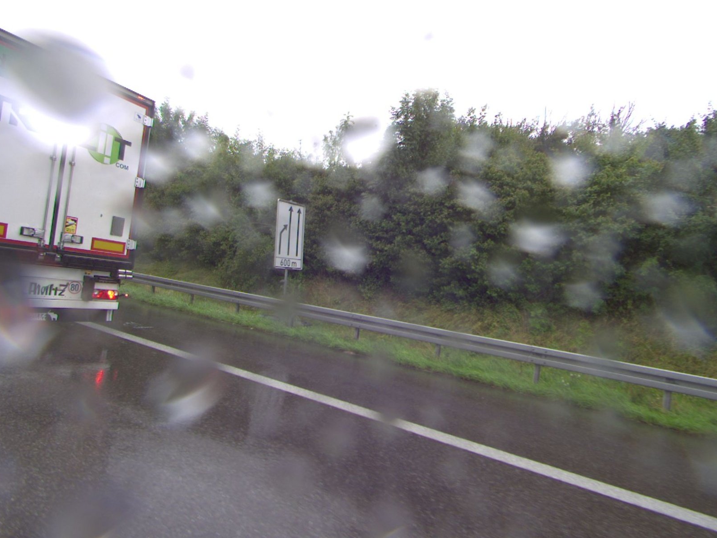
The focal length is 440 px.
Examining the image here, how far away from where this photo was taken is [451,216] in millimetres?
13008

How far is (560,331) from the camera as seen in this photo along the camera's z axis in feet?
37.8

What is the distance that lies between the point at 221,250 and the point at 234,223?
1220 millimetres

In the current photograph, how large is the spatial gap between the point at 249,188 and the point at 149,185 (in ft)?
34.4

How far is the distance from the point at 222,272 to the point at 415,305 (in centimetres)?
845

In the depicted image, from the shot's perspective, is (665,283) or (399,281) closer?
(665,283)

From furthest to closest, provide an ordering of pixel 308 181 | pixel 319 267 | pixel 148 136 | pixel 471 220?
pixel 308 181, pixel 319 267, pixel 471 220, pixel 148 136

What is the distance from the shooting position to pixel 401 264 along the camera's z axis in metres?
14.1

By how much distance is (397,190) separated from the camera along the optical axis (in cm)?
1525

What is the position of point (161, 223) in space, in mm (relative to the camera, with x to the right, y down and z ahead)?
(-3415, -750, 7747)

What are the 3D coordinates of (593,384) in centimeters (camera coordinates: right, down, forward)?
(456, 216, 847)

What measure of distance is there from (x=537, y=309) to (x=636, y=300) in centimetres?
249

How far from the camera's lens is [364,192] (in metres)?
15.6

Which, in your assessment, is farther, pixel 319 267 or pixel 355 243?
pixel 319 267

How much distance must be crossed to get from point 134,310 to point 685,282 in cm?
1147

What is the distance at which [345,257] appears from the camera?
1544 cm

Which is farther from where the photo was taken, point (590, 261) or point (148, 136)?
point (590, 261)

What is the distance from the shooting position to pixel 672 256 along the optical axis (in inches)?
424

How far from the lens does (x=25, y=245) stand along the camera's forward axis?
6.29 metres

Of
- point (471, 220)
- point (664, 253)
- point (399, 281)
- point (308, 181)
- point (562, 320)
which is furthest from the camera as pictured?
point (308, 181)

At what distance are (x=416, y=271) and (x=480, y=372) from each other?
6.00 m

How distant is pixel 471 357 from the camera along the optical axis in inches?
360

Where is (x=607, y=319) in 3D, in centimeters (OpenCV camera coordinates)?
(651, 128, 1143)
